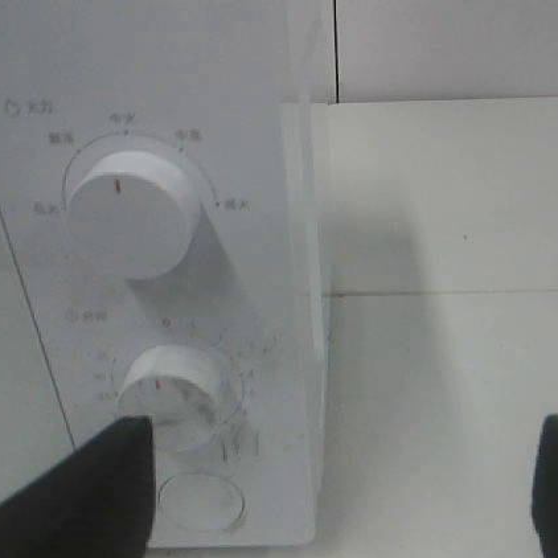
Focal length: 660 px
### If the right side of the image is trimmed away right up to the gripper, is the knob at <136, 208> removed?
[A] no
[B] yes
[A]

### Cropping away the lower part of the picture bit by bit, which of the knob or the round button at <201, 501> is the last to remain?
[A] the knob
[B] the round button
[A]

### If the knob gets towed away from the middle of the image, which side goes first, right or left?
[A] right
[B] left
[B]

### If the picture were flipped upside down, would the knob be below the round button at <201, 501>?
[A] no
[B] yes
[B]

